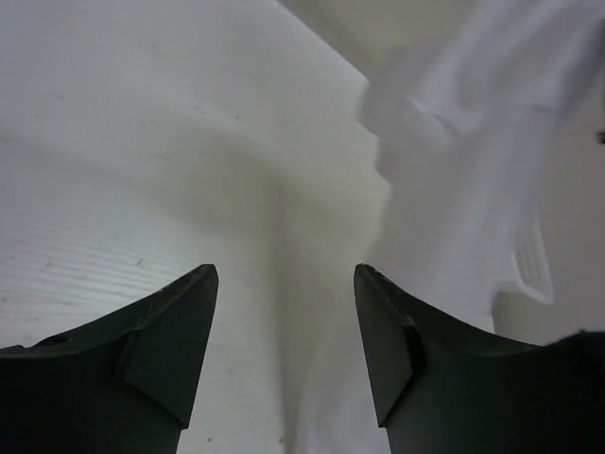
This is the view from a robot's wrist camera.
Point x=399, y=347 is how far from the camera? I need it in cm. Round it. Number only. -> 8
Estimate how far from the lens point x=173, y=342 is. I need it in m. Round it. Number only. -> 0.10
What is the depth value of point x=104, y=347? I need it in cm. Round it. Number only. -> 7
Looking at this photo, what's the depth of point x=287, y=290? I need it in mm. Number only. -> 354
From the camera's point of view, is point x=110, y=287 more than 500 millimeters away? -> No
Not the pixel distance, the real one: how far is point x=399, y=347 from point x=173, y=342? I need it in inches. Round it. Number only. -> 2
